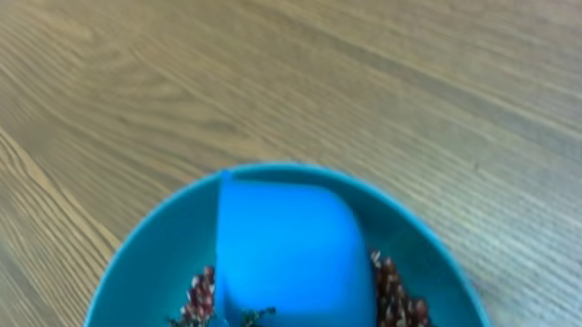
[request] I'd like the distance from the camera to the bowl at (115,320).
[reply] Roughly 21.1 centimeters.
[request] So how far away from us is the surface at (275,38) in this picture?
[reply] Somewhere near 35.0 centimeters.
[request] Which of these is closer to the viewer: the surface at (199,187) or the surface at (23,156)?
[reply] The surface at (199,187) is nearer.
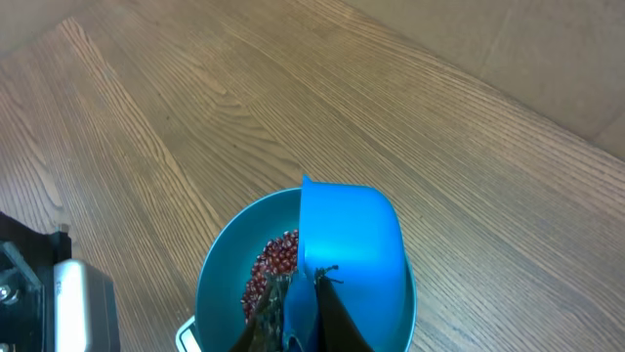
[request] I'd like the distance from the camera to the surface at (164,45).
[reply] Roughly 57.5 centimeters.
[request] So how far away from us is the surface at (323,93) in this picture?
[reply] Somewhere near 45.4 centimeters.
[request] Which of these is closer to the viewer: the surface at (166,18) or the surface at (473,266)?
[reply] The surface at (473,266) is nearer.
